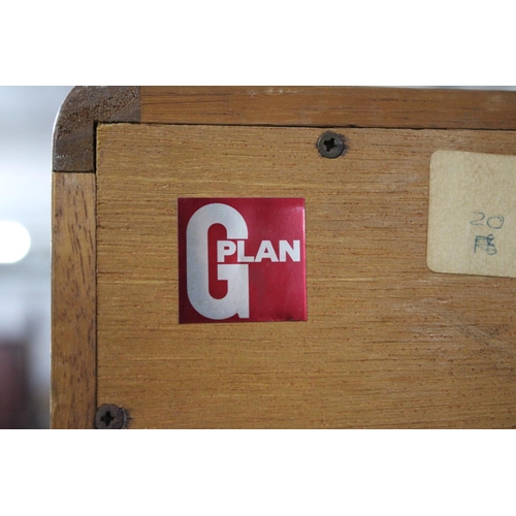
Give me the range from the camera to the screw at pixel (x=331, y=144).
0.276 metres
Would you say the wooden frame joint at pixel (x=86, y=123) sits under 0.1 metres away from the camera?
no
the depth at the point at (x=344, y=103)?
0.276 metres
